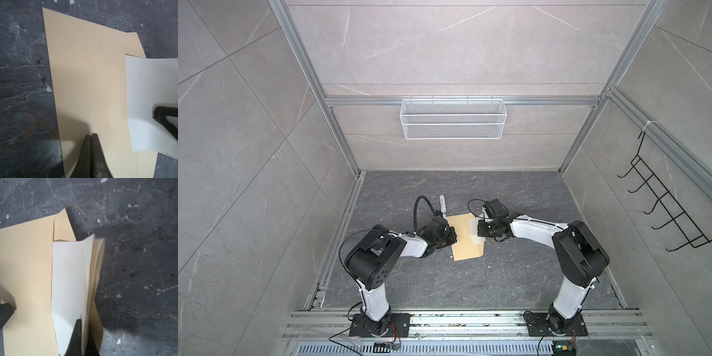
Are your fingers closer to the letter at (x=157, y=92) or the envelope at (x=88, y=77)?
envelope
